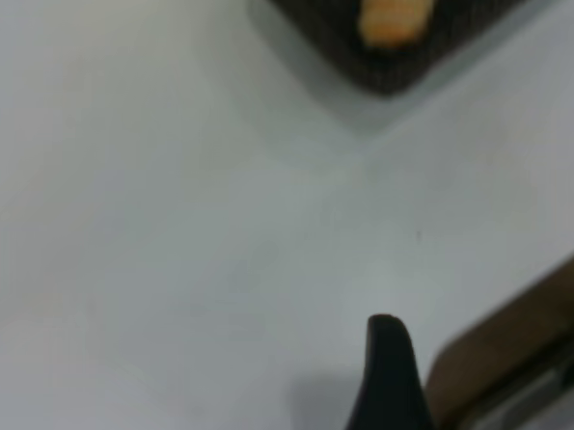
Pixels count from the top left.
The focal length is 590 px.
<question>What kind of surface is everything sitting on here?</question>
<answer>It's a plain, smooth, pale white or light grey surface, probably a tabletop.</answer>
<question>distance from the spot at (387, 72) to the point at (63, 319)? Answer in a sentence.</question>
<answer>The direct distance between the spot at (387, 72) and the point at (63, 319) works out to 0.348 m.</answer>
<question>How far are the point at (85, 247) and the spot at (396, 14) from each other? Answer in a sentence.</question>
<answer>Going straight from the point at (85, 247) to the spot at (396, 14) covers 0.333 m.</answer>
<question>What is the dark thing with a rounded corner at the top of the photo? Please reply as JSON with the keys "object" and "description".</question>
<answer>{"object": "a container, possibly a tray or basket", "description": "dark brown with a rounded corner, blurry and partly out of view, with something orange-yellow in it"}</answer>
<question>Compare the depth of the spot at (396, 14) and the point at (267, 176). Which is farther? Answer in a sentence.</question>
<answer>Comparing the spot at (396, 14) with the point at (267, 176), the object at greater depth is the point at (267, 176).</answer>
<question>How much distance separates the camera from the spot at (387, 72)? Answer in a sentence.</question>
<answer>Seen from the camera, the spot at (387, 72) lies at a depth of 0.461 m.</answer>
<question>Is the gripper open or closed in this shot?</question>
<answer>It's hard to tell, because only blurry dark parts show at the lower right edge and the jaws can't be made out clearly.</answer>
